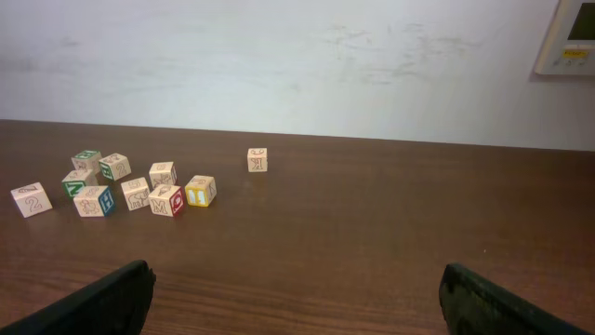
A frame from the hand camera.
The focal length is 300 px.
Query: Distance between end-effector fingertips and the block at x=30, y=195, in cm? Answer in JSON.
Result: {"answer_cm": 44.8}
